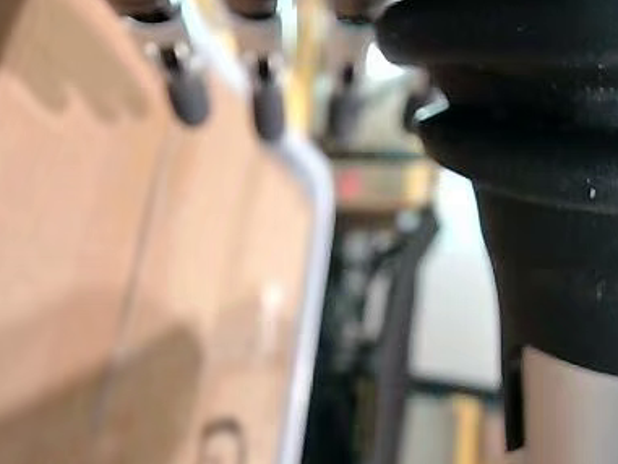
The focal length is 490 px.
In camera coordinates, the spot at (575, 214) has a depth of 0.059m.
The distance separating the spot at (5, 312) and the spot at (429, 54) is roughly 0.128m.
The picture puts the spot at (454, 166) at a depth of 0.065m.
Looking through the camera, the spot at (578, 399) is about 0.068m away.
